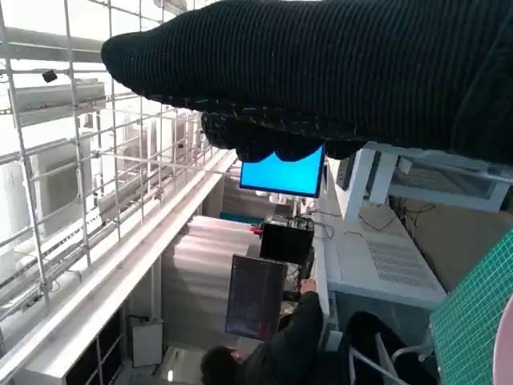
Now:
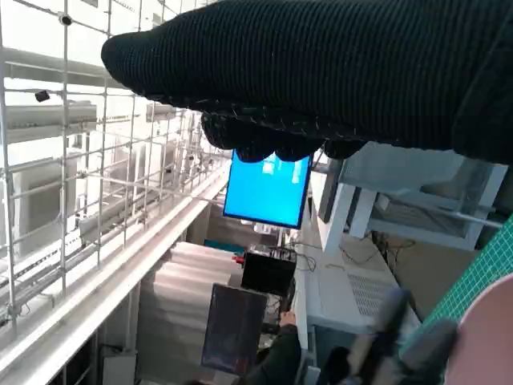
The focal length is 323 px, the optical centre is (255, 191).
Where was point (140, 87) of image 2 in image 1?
on the gripper
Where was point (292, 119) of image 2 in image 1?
on the gripper
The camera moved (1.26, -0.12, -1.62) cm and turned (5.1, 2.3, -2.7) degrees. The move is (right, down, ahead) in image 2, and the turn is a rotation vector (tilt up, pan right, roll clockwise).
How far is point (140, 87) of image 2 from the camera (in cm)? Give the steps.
Same point in image 1: it moves with the camera, so can't triangulate
Estimated depth ≈ 7.3 cm
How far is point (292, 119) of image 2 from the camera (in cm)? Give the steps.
Same point in image 1: it moves with the camera, so can't triangulate
Estimated depth ≈ 6.6 cm
